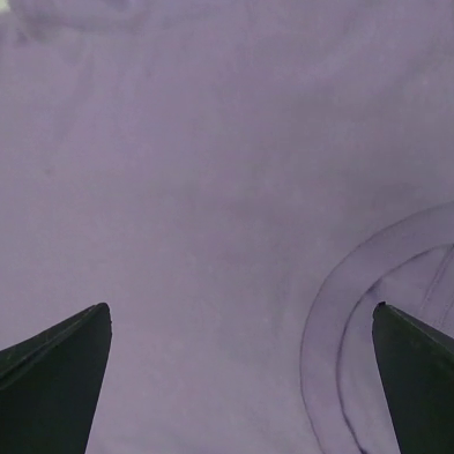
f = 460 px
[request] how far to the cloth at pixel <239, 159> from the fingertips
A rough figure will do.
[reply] 5 in
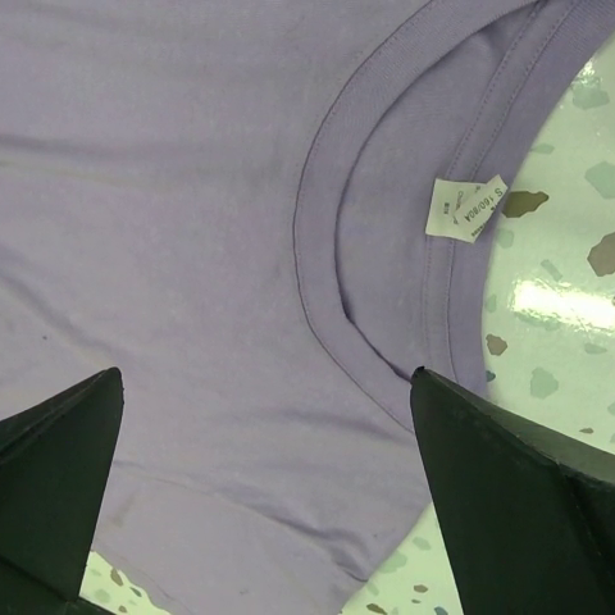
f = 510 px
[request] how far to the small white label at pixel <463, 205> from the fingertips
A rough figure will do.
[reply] 5 in
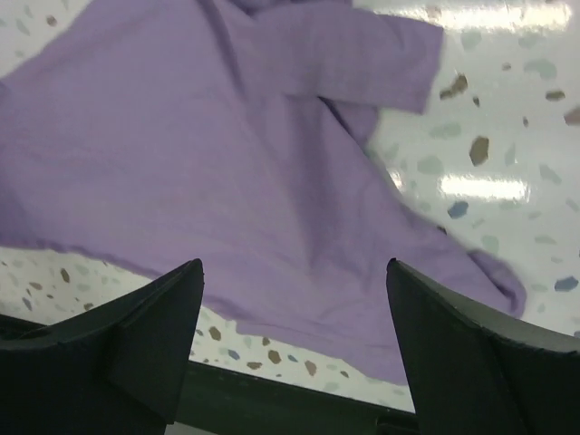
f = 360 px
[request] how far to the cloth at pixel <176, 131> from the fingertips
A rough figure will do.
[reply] 8 in
